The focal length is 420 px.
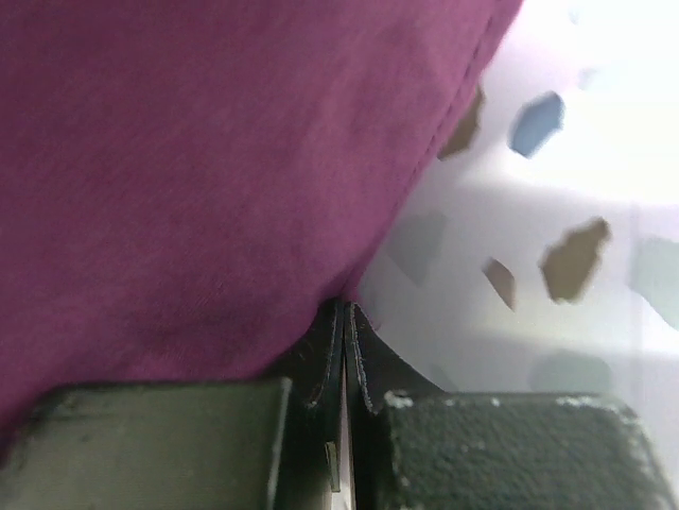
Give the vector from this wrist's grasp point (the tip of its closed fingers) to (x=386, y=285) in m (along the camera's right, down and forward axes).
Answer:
(0.015, -0.010, -0.001)

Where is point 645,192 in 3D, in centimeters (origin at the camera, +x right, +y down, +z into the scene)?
(5.9, -1.4, 8.2)

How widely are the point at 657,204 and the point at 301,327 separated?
94 mm

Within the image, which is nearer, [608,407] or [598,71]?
[608,407]

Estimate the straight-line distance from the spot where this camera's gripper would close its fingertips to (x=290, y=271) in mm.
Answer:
43

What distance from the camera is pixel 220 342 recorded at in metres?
0.108

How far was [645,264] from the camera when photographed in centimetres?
8.1

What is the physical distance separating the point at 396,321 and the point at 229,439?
0.378ft

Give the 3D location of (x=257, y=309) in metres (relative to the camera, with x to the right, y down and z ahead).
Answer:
(-0.024, 0.013, 0.110)

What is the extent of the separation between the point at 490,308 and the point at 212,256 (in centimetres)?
7.2

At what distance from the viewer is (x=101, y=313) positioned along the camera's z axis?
8.1cm

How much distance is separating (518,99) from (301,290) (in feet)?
0.251

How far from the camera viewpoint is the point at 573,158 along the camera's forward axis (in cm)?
9.4

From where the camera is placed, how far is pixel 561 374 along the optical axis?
0.095 metres

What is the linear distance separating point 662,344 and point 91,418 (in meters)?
0.093

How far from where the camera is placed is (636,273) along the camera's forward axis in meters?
0.083

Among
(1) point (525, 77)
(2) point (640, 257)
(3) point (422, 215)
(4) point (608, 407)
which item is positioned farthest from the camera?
(3) point (422, 215)

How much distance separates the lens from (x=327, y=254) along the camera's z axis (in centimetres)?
12.0

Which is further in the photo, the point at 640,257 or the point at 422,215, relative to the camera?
the point at 422,215

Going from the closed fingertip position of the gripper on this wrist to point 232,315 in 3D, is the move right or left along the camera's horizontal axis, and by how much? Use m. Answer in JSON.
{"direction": "left", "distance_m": 0.028}

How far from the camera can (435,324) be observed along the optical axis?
0.128 m

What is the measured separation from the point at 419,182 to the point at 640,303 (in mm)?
72

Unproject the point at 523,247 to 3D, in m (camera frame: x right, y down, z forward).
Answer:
(0.044, -0.004, 0.104)

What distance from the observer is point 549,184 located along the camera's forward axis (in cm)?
9.8

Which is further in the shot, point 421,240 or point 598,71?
point 421,240

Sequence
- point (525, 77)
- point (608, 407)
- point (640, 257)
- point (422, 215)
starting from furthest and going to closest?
point (422, 215)
point (525, 77)
point (640, 257)
point (608, 407)
